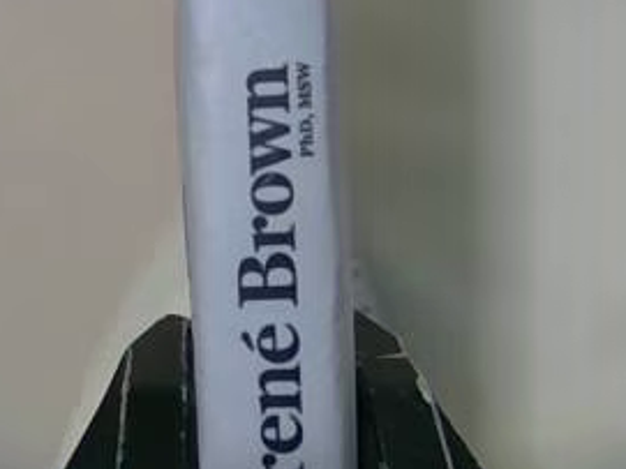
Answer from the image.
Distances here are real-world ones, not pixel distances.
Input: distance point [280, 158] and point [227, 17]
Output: 0.5 inches
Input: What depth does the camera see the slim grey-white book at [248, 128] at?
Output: 2.9 inches
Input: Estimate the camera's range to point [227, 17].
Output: 2.9 inches
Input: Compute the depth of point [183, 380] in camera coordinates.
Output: 3.2 inches
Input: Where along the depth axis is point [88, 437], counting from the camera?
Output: 3.0 inches
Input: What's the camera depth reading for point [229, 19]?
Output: 2.9 inches
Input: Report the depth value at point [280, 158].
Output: 2.9 inches
